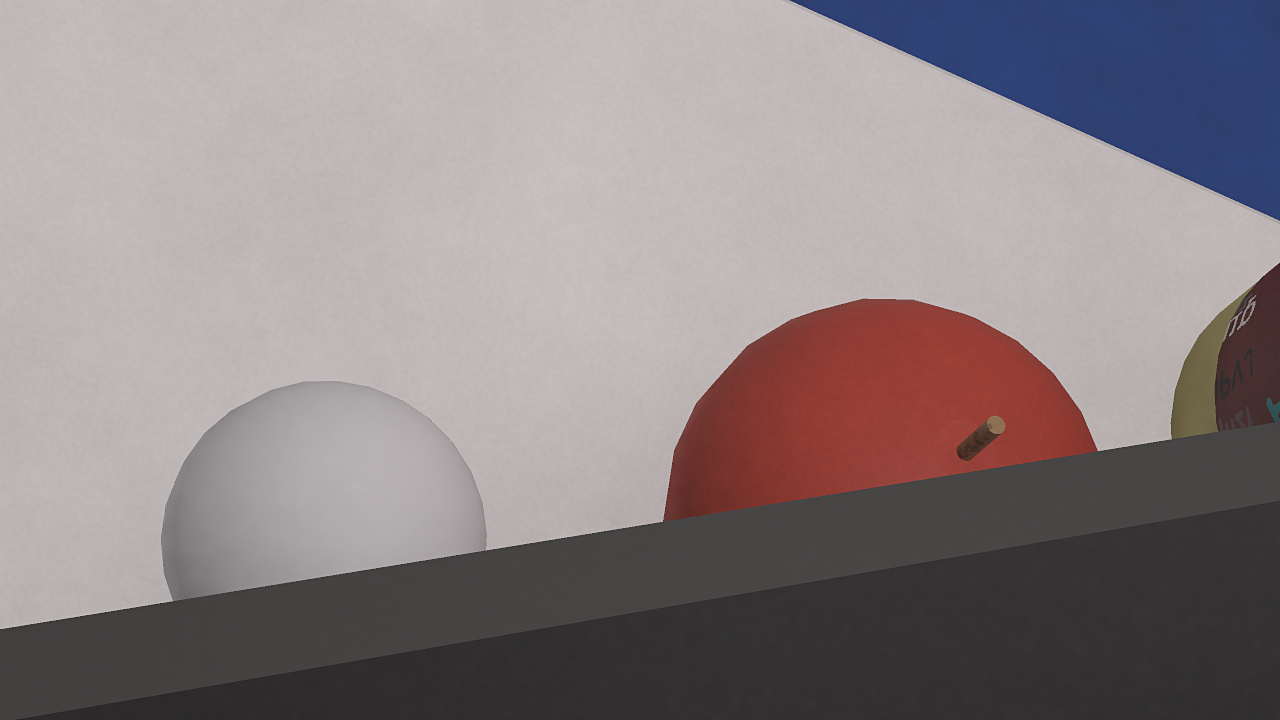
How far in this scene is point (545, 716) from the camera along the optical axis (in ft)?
0.910

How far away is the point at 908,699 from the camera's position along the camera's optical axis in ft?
1.038

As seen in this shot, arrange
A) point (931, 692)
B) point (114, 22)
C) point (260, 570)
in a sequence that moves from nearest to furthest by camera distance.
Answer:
1. point (931, 692)
2. point (260, 570)
3. point (114, 22)

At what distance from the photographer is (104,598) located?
41.1cm

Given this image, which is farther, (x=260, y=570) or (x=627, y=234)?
(x=627, y=234)

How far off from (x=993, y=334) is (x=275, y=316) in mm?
103

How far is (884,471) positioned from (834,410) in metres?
0.011

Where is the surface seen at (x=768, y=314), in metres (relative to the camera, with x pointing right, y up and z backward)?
(0.019, 0.007, -0.457)

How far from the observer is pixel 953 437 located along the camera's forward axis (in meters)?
0.393

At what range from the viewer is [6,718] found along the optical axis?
0.229 metres

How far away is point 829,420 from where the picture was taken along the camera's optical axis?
1.292 ft

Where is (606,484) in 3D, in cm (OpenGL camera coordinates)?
(-0.5, -1.8, -43.9)

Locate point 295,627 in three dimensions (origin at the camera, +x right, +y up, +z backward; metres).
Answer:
(-0.027, -0.021, -0.238)

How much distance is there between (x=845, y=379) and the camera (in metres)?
0.397

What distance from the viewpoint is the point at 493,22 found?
462mm

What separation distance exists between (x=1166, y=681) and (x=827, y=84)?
155 millimetres

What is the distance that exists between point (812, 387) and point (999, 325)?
7.9 cm

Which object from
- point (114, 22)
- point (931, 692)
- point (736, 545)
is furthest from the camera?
point (114, 22)

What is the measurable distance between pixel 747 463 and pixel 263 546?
2.54 inches

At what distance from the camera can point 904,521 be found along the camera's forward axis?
0.844 feet

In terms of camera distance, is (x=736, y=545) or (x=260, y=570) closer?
(x=736, y=545)

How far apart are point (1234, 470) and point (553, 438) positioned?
0.182 m
